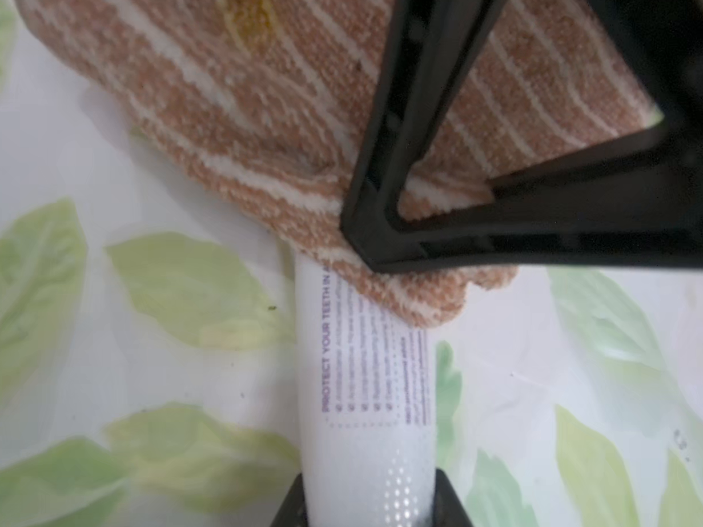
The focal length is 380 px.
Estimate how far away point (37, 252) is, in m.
0.10
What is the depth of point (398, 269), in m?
0.09
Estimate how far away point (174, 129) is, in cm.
8.8
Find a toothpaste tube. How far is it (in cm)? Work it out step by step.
Pixel: (365, 373)
Edge pixels: (301, 443), (435, 439)
Apparent size = √((435 - 301)² + (443 - 439)²) = 134 px
True size ≈ 3.0 cm
Distance from the camera = focal length × true size / apparent size = 380 × 3.0 / 134 = 8.5 cm
